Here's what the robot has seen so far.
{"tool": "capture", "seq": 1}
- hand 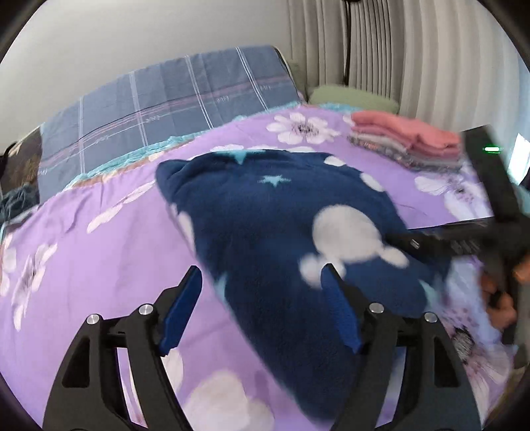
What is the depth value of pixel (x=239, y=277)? ~13.2 centimetres.
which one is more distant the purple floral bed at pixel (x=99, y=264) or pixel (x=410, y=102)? Pixel (x=410, y=102).
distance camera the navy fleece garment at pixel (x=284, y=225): ~14.7 centimetres.
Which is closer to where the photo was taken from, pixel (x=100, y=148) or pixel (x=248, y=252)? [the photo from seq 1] Pixel (x=248, y=252).
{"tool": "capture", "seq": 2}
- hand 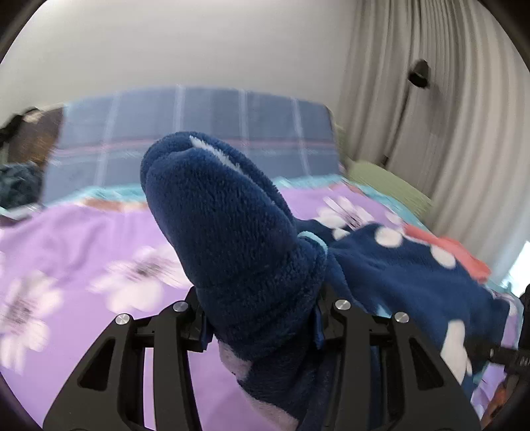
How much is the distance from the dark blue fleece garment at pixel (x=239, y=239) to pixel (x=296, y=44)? ~145.2 centimetres.
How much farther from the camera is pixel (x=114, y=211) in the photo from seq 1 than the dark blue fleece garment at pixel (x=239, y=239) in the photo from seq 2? 25.8 centimetres.
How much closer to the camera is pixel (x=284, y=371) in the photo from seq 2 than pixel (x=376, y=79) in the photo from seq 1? 73.3 centimetres.
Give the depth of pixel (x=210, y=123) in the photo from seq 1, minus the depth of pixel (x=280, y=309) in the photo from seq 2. 78.7 centimetres.
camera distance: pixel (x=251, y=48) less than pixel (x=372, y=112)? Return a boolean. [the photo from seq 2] True
